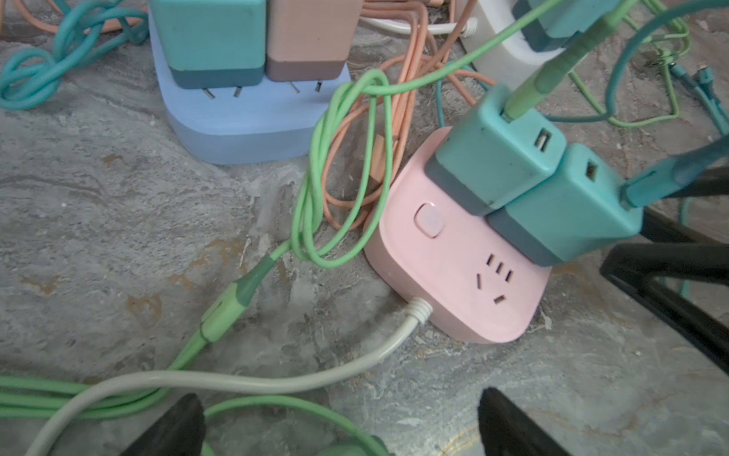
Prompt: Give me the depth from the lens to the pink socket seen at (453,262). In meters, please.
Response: approx. 0.156 m

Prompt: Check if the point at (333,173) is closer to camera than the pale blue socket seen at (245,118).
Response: no

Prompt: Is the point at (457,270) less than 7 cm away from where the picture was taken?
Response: no

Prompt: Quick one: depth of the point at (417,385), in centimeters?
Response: approx. 16.1 cm

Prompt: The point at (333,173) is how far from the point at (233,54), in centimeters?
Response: approx. 7.9 cm

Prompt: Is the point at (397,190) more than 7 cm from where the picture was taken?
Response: yes

